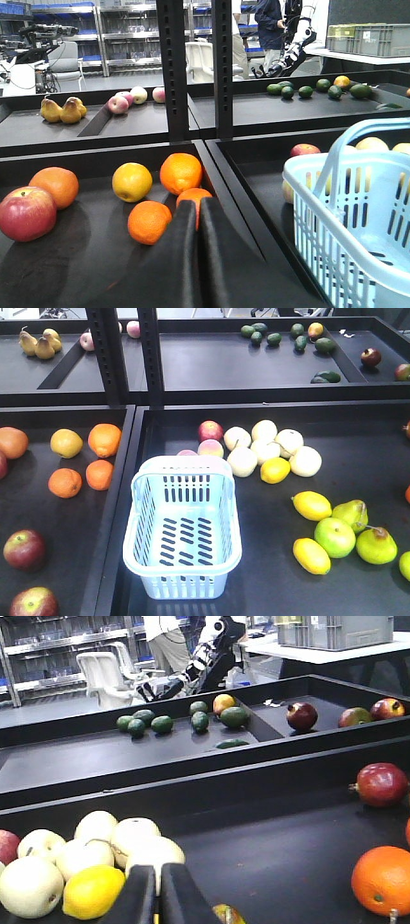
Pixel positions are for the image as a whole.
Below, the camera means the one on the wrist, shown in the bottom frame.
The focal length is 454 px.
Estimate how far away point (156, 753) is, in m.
1.281
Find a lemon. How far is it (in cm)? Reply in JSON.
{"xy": [93, 891], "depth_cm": 59.2}
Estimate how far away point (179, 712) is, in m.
1.635
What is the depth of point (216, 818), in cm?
84.4
